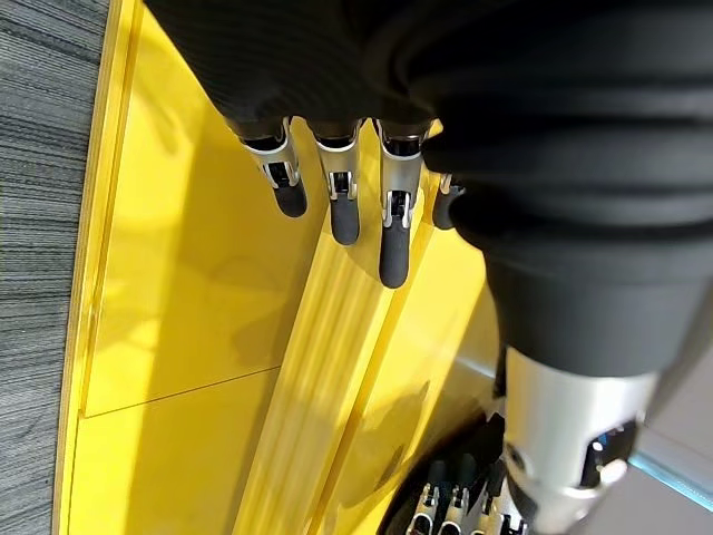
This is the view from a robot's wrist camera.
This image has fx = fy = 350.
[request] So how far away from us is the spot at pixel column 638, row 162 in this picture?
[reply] About 0.042 m
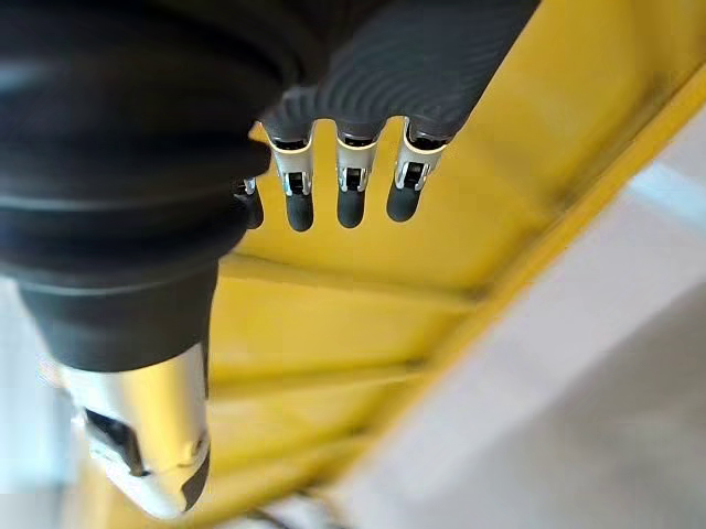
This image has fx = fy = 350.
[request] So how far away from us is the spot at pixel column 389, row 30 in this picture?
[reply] About 0.065 m
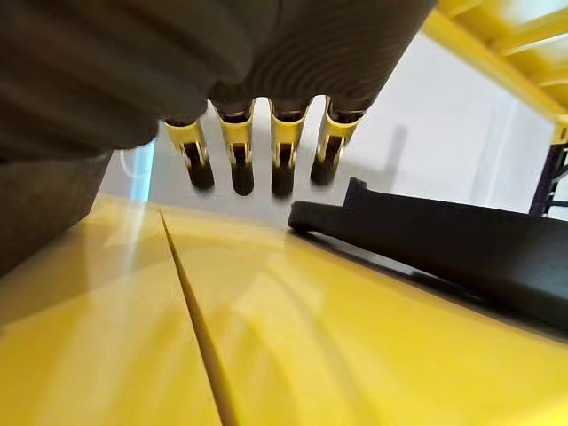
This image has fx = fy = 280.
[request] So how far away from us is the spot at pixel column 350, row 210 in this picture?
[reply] About 0.224 m
